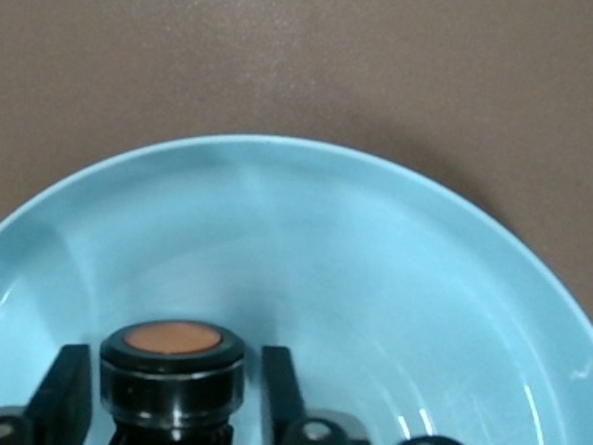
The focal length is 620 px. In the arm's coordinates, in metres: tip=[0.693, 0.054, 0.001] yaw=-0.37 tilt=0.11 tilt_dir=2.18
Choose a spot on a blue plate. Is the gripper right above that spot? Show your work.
Blue plate: at (367, 255)
Spot straight below the gripper: (173, 401)
Offset right in the picture ≈ 0.051 m
Offset up in the picture ≈ 0.039 m
Picture right, in the arm's axes = (cos(yaw), sin(yaw)) = (cos(-0.37), sin(-0.37)) = (0.932, -0.362)
Picture up, in the arm's axes = (-sin(yaw), cos(yaw)) = (0.362, 0.932)
Move = offset right × picture right + offset up × picture up = 0.051 × (0.932, -0.362) + 0.039 × (0.362, 0.932) = (0.062, 0.018) m
New position = tip + move = (0.693, 0.054) + (0.062, 0.018) = (0.755, 0.072) m
Distance to move = √(0.062² + 0.018²) = 0.065 m
Lined up (within 0.02 m)? 0.065 ≥ 0.02, so no
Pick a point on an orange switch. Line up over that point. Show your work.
Orange switch: at (171, 372)
Spot straight below the gripper: (173, 401)
Offset right in the picture ≈ 0.004 m
Offset up in the picture ≈ 0.019 m
Picture right, in the arm's axes = (cos(yaw), sin(yaw)) = (cos(-0.37), sin(-0.37)) = (0.932, -0.362)
Picture up, in the arm's axes = (-sin(yaw), cos(yaw)) = (0.362, 0.932)
Move = offset right × picture right + offset up × picture up = 0.004 × (0.932, -0.362) + 0.019 × (0.362, 0.932) = (0.011, 0.016) m
New position = tip + move = (0.693, 0.054) + (0.011, 0.016) = (0.704, 0.070) m
Distance to move = √(0.011² + 0.016²) = 0.019 m
Lined up already (within 0.02 m)? 0.019 < 0.02, so yes
